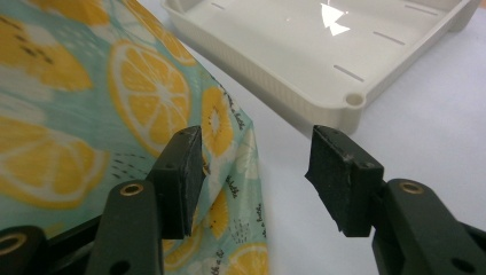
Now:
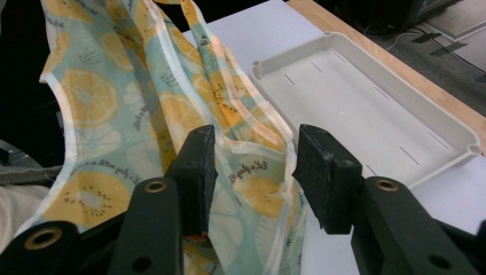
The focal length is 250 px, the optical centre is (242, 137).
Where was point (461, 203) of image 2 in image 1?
[477, 72]
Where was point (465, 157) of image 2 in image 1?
[468, 3]
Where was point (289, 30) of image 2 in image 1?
out of view
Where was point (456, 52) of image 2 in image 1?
out of view
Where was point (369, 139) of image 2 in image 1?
[331, 36]
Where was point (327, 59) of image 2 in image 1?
out of view
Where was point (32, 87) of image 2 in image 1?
out of view
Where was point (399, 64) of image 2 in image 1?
out of view
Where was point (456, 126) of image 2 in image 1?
out of view
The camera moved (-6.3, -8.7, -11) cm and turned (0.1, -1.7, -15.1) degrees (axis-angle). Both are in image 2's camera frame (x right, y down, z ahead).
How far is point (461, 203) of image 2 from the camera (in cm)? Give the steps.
Same point in image 1: (477, 72)
Lens distortion: small
Corrected for the turn = (477, 72) rotated by (-0.1, 1.7, 15.1) degrees = (500, 137)
Disparity in y = 137 - 203 = -66 px
Pixels from centre = 137 - 137 = 0 px
Depth = (focal length * move down - pixels from centre * move ahead) / disparity = (250 * (-8.7) - 0 * (-11)) / (-66) = (-2175 - 0) / (-66) = -2175 / (-66) = 33.0 cm
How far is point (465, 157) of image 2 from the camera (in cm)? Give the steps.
Same point in image 1: (468, 3)
Lens distortion: small
Corrected for the turn = (468, 3) rotated by (-0.1, 1.7, 15.1) degrees = (510, 66)
Disparity in y = 66 - 157 = -91 px
Pixels from centre = 66 - 137 = -71 px
Depth = (focal length * move down - pixels from centre * move ahead) / disparity = (250 * (-8.7) - (-71) * (-11)) / (-91) = (-2175 - 781) / (-91) = -2956 / (-91) = 32.5 cm
